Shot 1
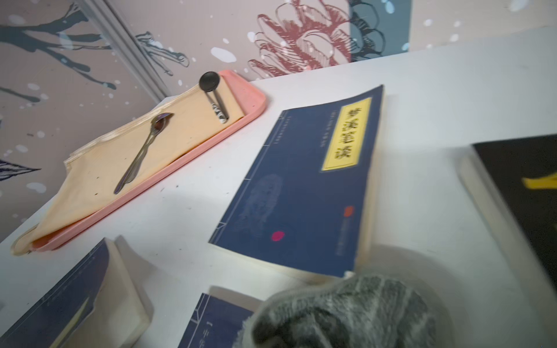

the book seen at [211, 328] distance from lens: 0.129 m
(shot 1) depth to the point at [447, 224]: 0.127 m
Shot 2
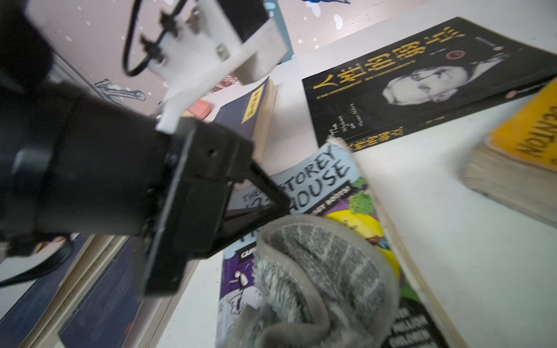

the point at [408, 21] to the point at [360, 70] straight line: 0.120 m
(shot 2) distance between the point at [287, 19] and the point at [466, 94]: 0.337 m
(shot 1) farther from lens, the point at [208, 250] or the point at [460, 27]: the point at [460, 27]
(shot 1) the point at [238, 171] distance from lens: 0.226 m
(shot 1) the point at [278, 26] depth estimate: 0.361 m
